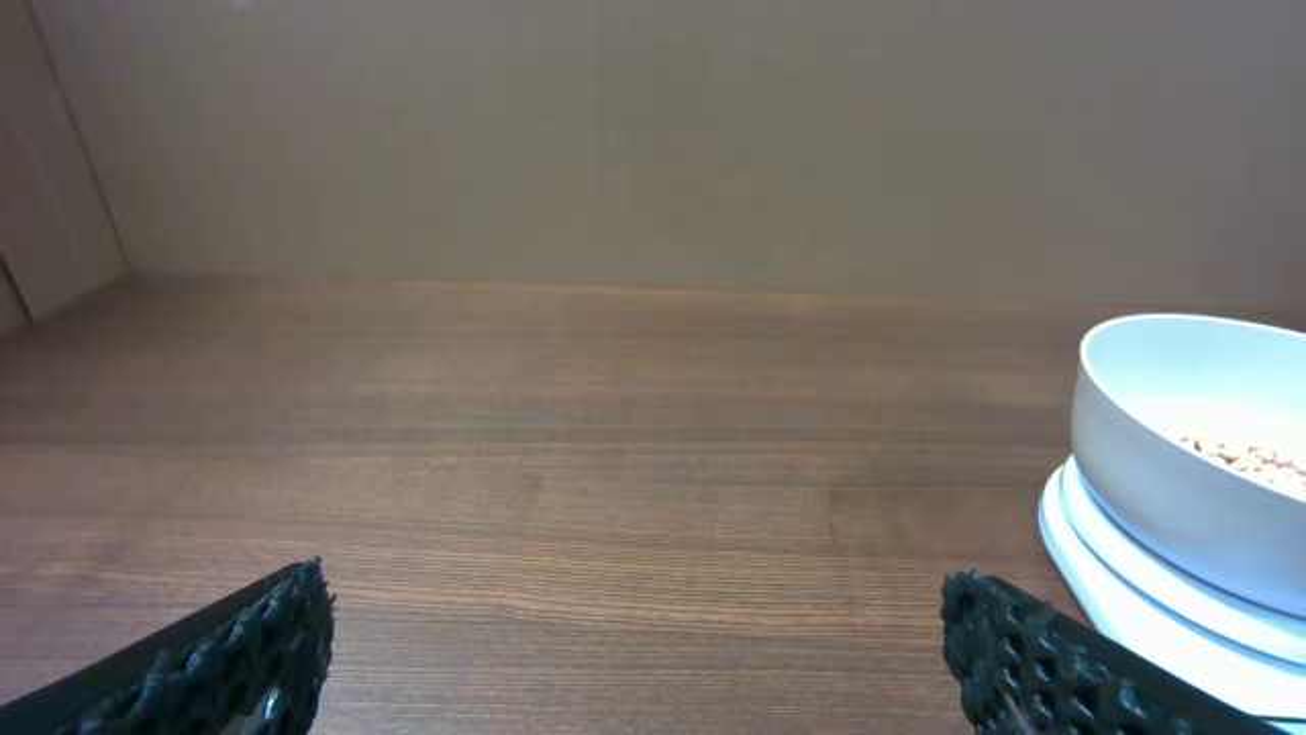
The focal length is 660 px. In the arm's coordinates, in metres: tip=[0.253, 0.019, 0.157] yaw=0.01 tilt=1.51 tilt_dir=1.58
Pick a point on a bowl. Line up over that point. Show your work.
Bowl: at (1186, 376)
Spot straight below the gripper: below the picture
Error right in the picture ≈ 0.283 m
Error up in the picture ≈ 0.234 m
Picture right, in the arm's axes = (cos(yaw), sin(yaw)) = (cos(0.01), sin(0.01)) = (1.000, 0.010)
Picture up, in the arm's axes = (-sin(yaw), cos(yaw)) = (-0.010, 1.000)
Move = error right × picture right + error up × picture up = 0.283 × (1.000, 0.010) + 0.234 × (-0.010, 1.000) = (0.281, 0.237) m
Target = tip + move = (0.253, 0.019) + (0.281, 0.237) = (0.534, 0.256) m
Distance to move = √(0.281² + 0.237²) = 0.368 m
Lined up before moving (within 0.02 m)? 0.368 ≥ 0.02, so no
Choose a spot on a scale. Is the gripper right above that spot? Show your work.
Scale: at (1217, 640)
Spot straight below the gripper: below the picture
Error right in the picture ≈ 0.227 m
Error up in the picture ≈ 0.108 m
Picture right, in the arm's axes = (cos(yaw), sin(yaw)) = (cos(0.01), sin(0.01)) = (1.000, 0.010)
Picture up, in the arm's axes = (-sin(yaw), cos(yaw)) = (-0.010, 1.000)
Move = error right × picture right + error up × picture up = 0.227 × (1.000, 0.010) + 0.108 × (-0.010, 1.000) = (0.226, 0.110) m
Target = tip + move = (0.253, 0.019) + (0.226, 0.110) = (0.479, 0.129) m
Distance to move = √(0.226² + 0.110²) = 0.251 m
Lined up (within 0.02 m)? 0.251 ≥ 0.02, so no
